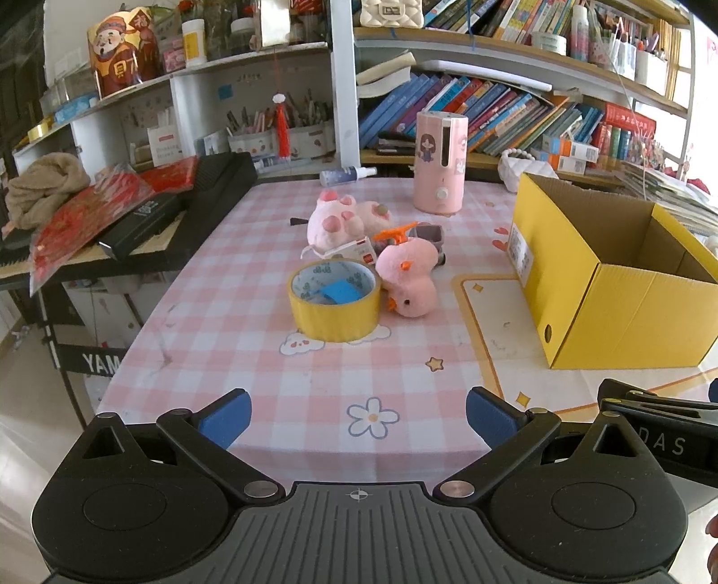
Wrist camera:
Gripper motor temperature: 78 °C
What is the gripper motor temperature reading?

The gripper motor temperature reads 78 °C.

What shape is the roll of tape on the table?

A round ring

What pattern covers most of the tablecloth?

The tablecloth has a pink and white checked pattern.

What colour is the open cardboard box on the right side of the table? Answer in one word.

Yellow

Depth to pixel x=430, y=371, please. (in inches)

11.4

